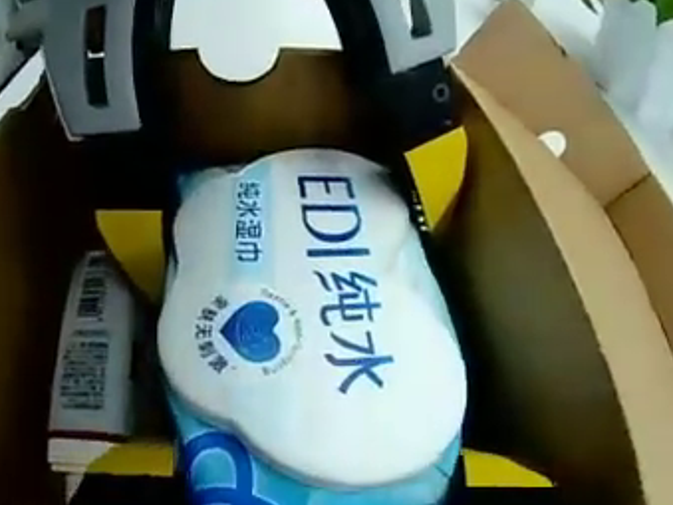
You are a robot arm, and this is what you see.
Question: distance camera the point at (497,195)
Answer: 11.2 centimeters

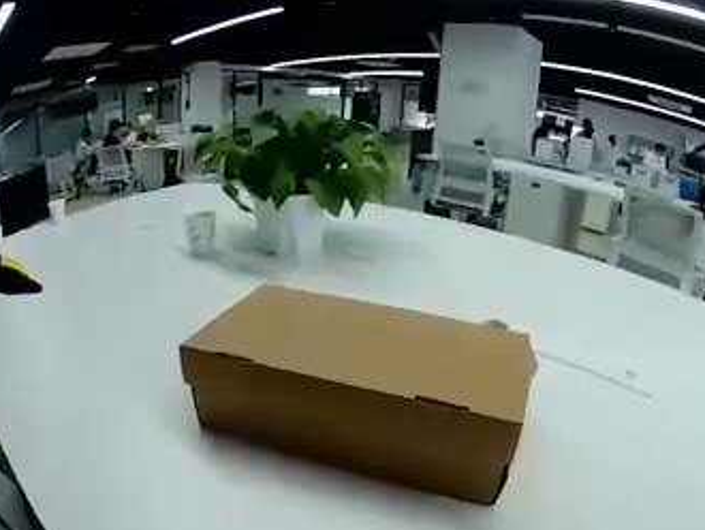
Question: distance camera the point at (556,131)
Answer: 572.2 centimeters

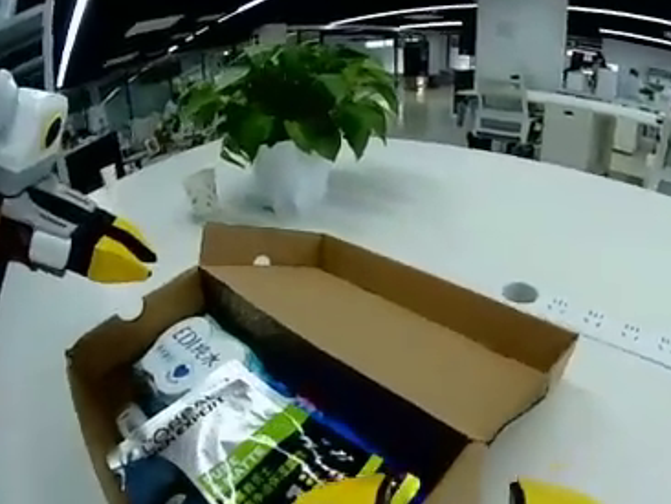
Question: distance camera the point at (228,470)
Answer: 17.7 centimeters

